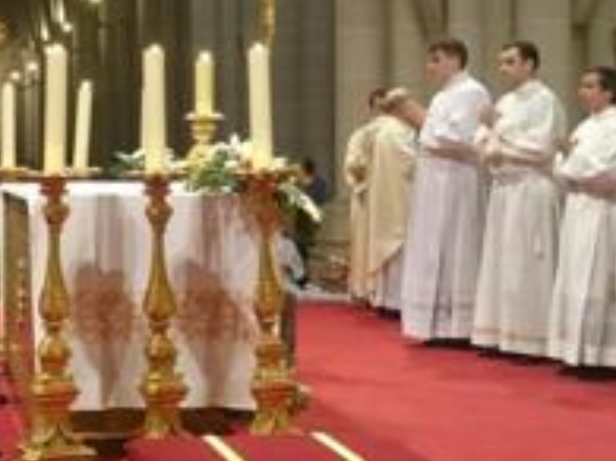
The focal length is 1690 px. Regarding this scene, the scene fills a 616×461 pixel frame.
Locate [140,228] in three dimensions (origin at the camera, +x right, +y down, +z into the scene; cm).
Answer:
(-70, -1, 707)

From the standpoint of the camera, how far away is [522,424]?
8.11 meters

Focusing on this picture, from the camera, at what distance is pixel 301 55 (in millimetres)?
22464

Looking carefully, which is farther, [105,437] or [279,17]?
[279,17]

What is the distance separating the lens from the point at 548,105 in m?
10.6

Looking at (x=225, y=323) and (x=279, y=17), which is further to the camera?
(x=279, y=17)

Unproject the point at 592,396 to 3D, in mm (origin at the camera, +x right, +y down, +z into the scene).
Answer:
(1458, 856, 9104)

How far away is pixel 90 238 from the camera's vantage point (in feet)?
23.0

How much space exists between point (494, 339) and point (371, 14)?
569 cm

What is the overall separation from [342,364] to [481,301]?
108cm

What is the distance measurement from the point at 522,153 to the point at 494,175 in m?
0.41

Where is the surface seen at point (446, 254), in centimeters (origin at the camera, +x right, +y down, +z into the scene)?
(90, 15, 1131)

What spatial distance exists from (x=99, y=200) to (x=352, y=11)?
9036mm

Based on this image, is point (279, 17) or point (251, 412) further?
point (279, 17)

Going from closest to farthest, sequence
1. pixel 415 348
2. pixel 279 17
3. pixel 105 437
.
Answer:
pixel 105 437, pixel 415 348, pixel 279 17

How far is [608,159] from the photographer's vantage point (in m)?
9.61

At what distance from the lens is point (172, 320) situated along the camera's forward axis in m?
7.01

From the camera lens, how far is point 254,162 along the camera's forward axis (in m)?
6.76

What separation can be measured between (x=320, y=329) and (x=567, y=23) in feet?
12.6

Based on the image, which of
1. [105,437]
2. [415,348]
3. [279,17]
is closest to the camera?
[105,437]

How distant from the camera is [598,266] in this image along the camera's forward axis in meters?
9.67

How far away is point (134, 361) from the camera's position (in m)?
7.10

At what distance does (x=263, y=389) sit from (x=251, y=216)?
2.81 ft
